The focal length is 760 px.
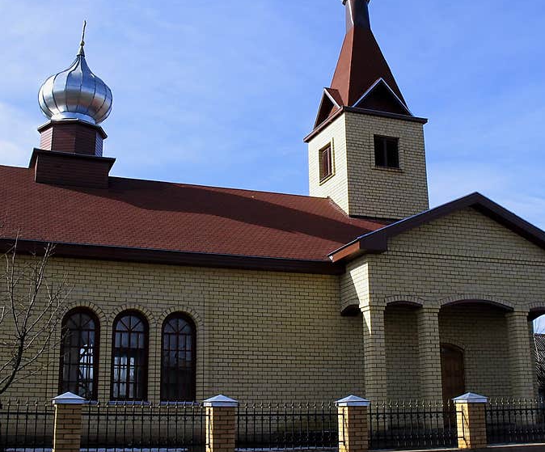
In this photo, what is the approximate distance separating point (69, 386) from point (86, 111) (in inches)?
305

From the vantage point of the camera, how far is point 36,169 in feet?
55.9

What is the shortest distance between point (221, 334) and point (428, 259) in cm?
444

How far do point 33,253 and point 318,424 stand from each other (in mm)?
6350

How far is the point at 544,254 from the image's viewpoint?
1633cm

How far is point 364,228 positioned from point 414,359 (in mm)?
3320

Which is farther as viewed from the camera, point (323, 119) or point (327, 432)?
point (323, 119)

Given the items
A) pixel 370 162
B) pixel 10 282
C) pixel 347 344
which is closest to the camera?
pixel 10 282

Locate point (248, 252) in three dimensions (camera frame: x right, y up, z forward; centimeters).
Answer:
(-48, -54, 1526)

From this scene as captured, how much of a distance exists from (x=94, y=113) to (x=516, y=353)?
11508 millimetres

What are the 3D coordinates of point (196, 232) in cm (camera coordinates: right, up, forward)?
(-158, -13, 1567)

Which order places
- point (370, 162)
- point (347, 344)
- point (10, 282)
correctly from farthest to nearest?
point (370, 162)
point (347, 344)
point (10, 282)

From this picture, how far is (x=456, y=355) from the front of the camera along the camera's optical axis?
16.7m

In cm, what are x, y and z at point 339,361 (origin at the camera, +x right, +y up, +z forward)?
(137, -279, 1559)

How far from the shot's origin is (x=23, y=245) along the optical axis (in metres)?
13.8

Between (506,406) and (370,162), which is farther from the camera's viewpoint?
(370,162)

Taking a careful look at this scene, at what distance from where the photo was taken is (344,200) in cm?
1872

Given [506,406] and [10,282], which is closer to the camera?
[10,282]

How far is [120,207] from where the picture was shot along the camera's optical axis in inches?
639

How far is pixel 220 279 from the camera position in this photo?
1519cm

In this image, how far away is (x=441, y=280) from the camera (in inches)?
603

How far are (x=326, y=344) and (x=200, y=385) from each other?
2.77m

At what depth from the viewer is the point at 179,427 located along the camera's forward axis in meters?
14.1
